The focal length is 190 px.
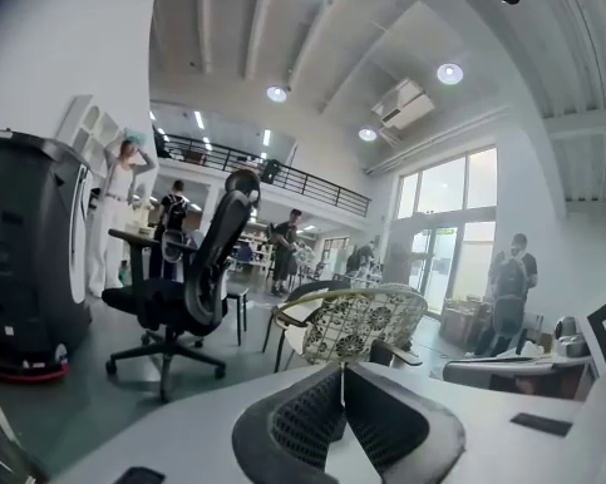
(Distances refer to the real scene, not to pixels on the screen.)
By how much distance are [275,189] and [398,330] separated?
5.546 m

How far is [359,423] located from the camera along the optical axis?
2.71 inches

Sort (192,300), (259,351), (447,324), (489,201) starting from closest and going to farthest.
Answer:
1. (192,300)
2. (259,351)
3. (447,324)
4. (489,201)

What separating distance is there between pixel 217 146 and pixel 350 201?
14.661 ft

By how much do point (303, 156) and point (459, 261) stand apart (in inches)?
205.51

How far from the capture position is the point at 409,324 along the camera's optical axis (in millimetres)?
485

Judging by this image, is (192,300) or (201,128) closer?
(192,300)

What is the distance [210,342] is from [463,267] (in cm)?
455.5

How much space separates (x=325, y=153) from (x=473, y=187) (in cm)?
433.3

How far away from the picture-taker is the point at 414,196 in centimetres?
495.5

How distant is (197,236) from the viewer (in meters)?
1.402

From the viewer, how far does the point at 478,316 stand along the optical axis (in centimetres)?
206.8

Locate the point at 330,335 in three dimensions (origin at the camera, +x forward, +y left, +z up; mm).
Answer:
(447, -66, -240)

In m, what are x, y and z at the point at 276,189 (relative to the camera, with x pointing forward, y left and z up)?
(5.619, 0.781, 1.519)

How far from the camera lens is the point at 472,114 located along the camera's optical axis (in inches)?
113.87

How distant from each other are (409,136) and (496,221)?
3551 mm

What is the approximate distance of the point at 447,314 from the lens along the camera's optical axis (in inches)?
97.12

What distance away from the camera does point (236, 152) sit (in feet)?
18.351

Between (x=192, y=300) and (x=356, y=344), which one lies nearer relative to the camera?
(x=356, y=344)

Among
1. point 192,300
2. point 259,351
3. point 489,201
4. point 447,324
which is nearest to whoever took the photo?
point 192,300

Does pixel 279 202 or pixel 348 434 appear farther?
pixel 279 202

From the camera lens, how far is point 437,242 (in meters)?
3.964

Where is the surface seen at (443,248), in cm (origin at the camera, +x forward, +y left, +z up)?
(376.2, -331.6, -7.6)
